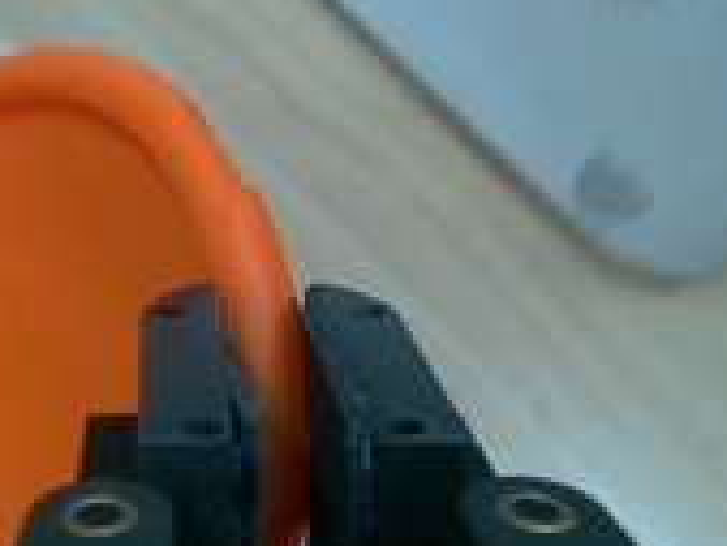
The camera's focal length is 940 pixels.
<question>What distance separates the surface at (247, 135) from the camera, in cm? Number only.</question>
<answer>24.4</answer>
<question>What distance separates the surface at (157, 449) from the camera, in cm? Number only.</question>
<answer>7.6</answer>
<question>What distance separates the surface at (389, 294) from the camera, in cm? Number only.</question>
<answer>23.3</answer>
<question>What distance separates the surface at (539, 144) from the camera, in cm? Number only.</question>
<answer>24.1</answer>
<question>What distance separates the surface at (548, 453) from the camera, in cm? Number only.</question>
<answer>22.5</answer>
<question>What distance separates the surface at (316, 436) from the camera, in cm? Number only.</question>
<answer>9.2</answer>
